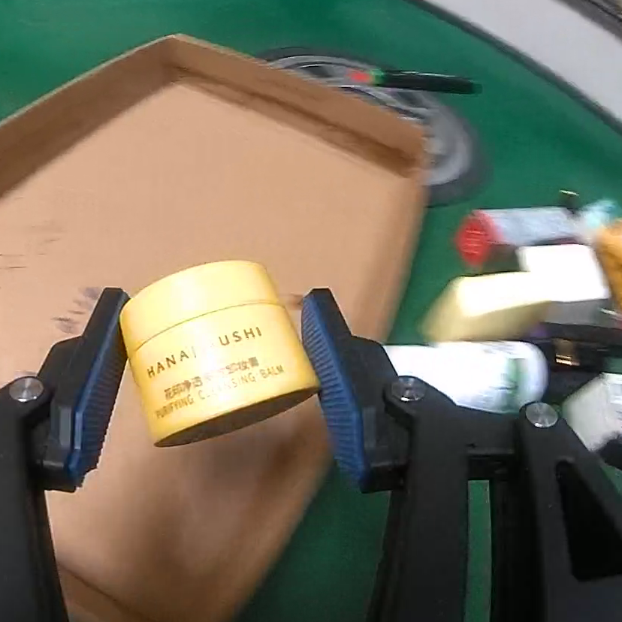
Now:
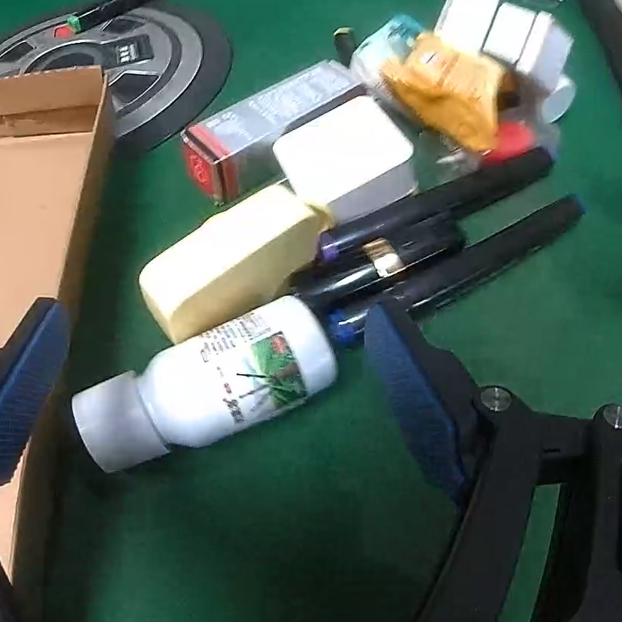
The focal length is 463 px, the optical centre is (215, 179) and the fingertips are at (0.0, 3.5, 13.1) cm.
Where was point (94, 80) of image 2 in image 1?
[416, 137]
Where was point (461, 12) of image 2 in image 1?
out of view
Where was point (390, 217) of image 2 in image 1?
[572, 331]
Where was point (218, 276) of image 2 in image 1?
[494, 311]
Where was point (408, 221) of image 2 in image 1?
[581, 338]
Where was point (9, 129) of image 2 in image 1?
[321, 132]
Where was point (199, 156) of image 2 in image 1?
[478, 233]
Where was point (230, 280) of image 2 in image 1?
[504, 317]
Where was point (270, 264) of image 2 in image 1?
[516, 320]
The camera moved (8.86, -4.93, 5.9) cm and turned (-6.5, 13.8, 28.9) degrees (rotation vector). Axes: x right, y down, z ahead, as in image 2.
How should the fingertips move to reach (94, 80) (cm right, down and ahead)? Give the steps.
Match in image 1: (416, 137)
Lens distortion: too large to triangulate
Depth by eye ≈ 22.8 cm
Right of the camera ≈ -6.2 cm
Down from the camera ≈ -5.1 cm
From the fingertips = (right, down, depth) - fingertips = (-6.2, -5.1, 22.8) - (0.0, 3.5, 13.1) = (-6.2, -8.6, 9.7) cm
Between the fingers? no
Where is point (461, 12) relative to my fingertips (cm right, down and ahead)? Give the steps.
Match in image 1: out of view, so can't triangulate
Depth by eye ≈ 23.2 cm
Right of the camera ≈ 14.5 cm
Down from the camera ≈ -9.9 cm
From the fingertips = (right, down, depth) - fingertips = (14.5, -9.9, 23.2) - (0.0, 3.5, 13.1) = (14.5, -13.4, 10.1) cm
Between the fingers? no
